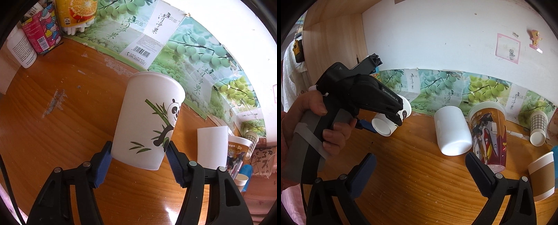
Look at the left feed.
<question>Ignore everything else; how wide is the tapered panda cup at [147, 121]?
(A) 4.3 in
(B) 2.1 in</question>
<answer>(B)</answer>
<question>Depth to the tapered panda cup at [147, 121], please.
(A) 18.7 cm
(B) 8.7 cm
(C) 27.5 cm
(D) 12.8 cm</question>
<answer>(B)</answer>
